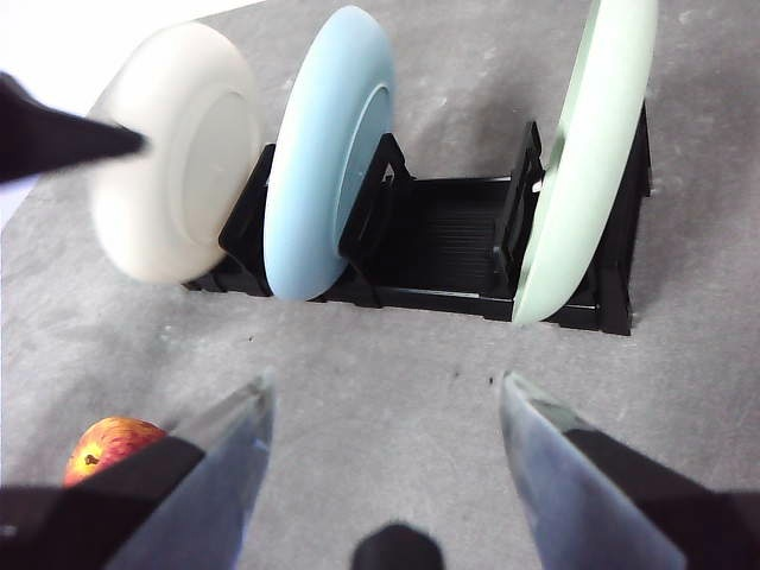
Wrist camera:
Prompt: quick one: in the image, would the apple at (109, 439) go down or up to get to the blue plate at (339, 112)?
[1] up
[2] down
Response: [1] up

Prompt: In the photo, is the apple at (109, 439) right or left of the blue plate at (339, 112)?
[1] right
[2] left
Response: [2] left

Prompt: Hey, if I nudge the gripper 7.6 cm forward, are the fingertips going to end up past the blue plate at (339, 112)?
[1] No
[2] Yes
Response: [1] No

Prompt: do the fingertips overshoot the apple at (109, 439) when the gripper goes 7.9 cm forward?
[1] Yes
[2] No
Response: [2] No

